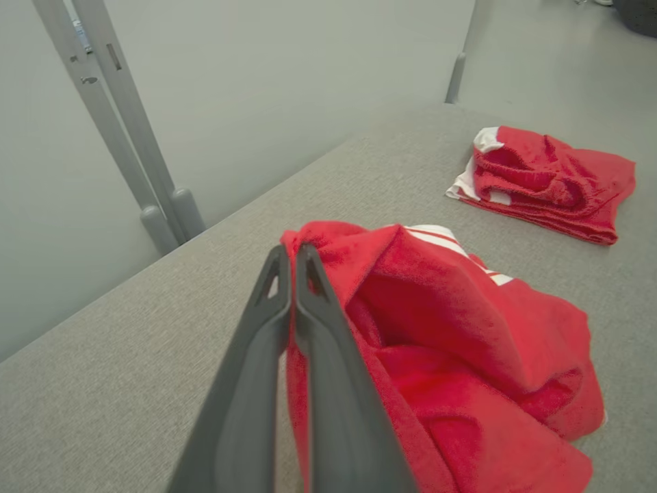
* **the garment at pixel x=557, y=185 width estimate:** 15 cm
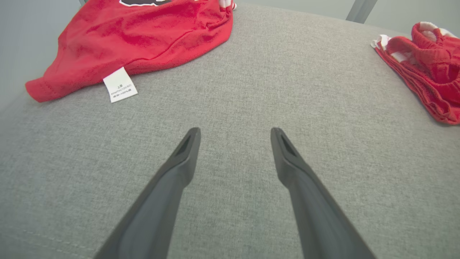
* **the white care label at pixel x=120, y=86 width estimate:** 3 cm
